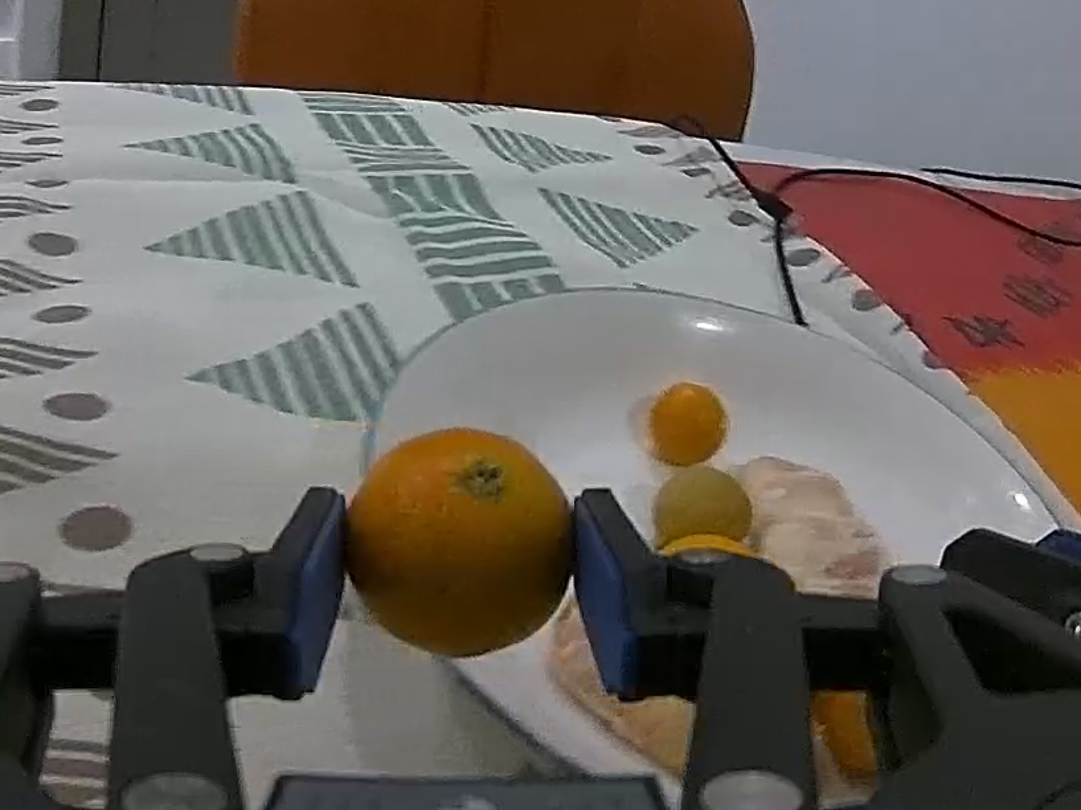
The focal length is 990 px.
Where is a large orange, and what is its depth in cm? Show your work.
Position in the image: (455, 519)
Edges: (458, 429), (458, 655)
Size in pixels = 655 − 429 = 226 px
Physical size ≈ 3.1 cm
Depth = focal length × physical size / size in pixels = 990 × 3.1 / 226 = 13.6 cm
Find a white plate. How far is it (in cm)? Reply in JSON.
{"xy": [565, 371], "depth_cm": 30.2}
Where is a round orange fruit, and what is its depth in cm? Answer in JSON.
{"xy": [690, 424], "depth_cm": 29.6}
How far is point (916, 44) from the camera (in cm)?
103.5
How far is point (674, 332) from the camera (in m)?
0.32
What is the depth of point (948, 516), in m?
0.28
